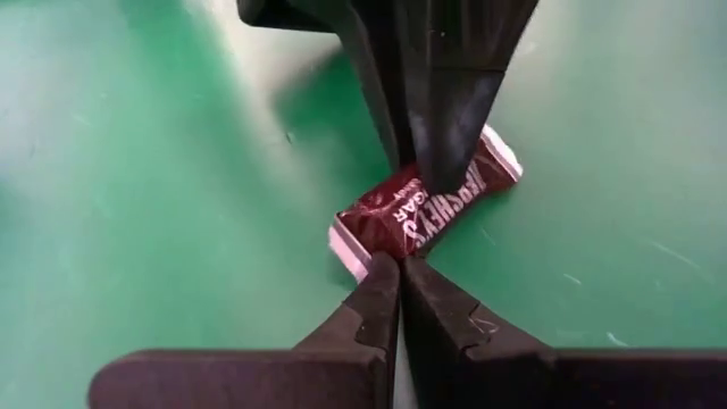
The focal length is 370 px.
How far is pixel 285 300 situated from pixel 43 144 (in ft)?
0.393

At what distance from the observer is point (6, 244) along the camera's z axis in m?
0.112

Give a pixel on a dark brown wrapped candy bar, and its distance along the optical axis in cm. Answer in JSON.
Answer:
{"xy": [423, 210], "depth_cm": 10.5}

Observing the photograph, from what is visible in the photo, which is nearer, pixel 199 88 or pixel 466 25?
pixel 466 25

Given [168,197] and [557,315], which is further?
[168,197]

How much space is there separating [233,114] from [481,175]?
0.096 meters

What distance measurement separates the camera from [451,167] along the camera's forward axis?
10.1 cm

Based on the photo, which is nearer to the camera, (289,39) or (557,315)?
(557,315)

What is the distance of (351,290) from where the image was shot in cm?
9.9

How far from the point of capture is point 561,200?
0.365ft

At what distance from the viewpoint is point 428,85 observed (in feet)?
0.292

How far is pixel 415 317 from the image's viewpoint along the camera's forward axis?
0.281 feet

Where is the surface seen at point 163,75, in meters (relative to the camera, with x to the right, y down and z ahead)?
(-0.090, -0.059, 0.162)

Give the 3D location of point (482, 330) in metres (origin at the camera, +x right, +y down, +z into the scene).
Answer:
(0.020, 0.021, 0.064)

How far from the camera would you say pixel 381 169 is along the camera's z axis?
123 mm

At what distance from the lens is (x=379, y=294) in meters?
0.079

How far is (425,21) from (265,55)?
0.107 m

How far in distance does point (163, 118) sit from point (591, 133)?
0.160 meters
